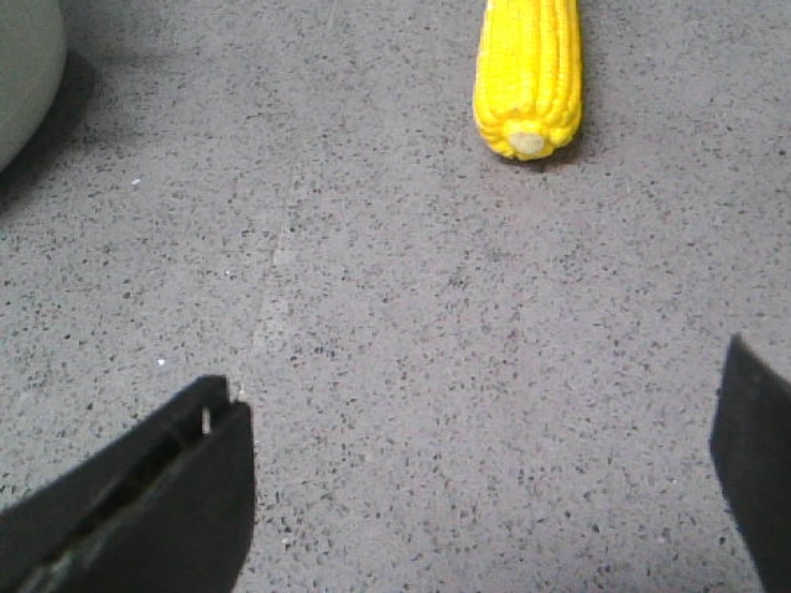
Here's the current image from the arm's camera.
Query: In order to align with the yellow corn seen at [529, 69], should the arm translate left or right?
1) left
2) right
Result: 2) right
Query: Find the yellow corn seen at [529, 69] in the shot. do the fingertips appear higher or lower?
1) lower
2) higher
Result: 1) lower
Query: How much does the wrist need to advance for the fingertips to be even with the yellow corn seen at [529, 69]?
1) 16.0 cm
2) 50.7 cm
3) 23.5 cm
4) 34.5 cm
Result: 3) 23.5 cm
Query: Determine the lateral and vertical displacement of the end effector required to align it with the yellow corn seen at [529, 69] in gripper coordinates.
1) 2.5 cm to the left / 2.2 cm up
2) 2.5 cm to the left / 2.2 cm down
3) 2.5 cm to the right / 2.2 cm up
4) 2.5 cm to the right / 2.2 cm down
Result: 3) 2.5 cm to the right / 2.2 cm up
